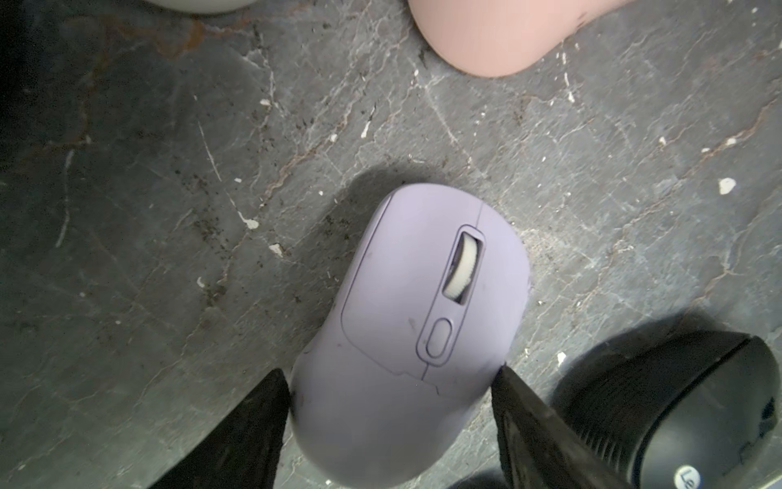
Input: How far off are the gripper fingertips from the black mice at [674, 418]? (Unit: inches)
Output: Around 4.0 in
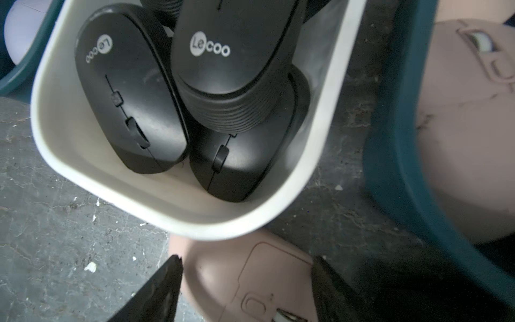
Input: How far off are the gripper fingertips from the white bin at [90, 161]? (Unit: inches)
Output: Around 4.3 in
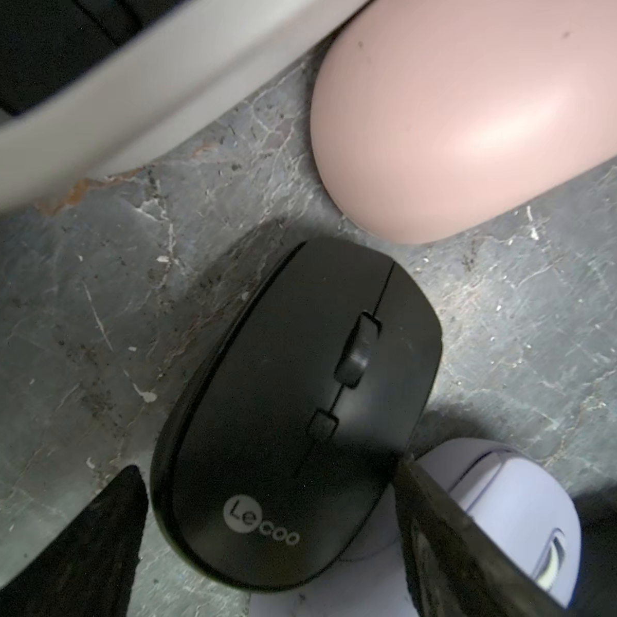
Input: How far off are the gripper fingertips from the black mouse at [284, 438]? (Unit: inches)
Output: Around 0.9 in
